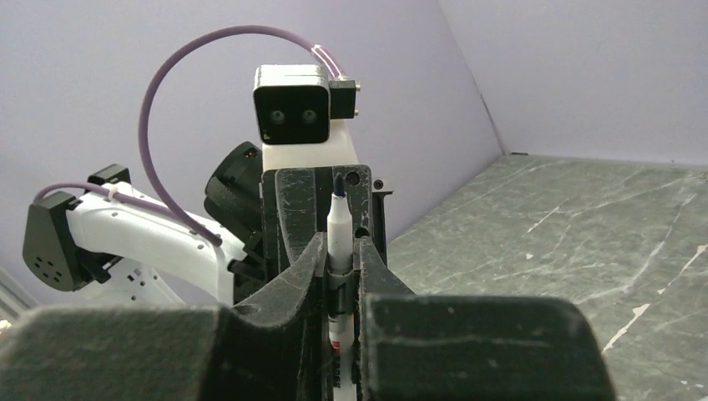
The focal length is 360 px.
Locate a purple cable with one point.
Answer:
(153, 87)

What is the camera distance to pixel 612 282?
46.7cm

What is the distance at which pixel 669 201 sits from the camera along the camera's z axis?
531 millimetres

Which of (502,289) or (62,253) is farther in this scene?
(502,289)

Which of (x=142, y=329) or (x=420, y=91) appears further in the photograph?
(x=420, y=91)

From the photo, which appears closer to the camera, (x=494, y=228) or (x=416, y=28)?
(x=494, y=228)

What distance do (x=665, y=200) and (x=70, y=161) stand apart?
38.55 inches

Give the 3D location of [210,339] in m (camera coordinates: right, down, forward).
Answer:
(-0.016, 0.015, 0.038)

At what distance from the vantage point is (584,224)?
583 millimetres

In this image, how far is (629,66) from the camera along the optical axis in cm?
57.8

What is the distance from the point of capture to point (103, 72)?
63.0 centimetres

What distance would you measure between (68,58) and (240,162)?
56.8 centimetres

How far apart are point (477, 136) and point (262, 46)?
56.2 centimetres

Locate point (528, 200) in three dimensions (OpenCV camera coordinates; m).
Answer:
(0.335, 0.002, 0.719)

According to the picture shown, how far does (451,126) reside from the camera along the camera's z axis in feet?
2.955

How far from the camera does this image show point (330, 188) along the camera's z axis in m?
0.200

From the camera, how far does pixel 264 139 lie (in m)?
0.212

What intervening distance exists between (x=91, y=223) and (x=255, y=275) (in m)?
0.174
